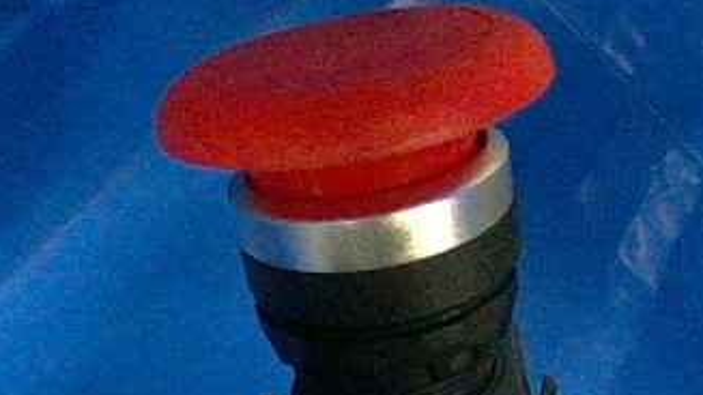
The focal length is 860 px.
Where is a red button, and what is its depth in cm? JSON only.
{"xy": [351, 108], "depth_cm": 7.5}
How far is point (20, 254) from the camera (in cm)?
27.4
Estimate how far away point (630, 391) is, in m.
0.382
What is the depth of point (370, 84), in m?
0.077
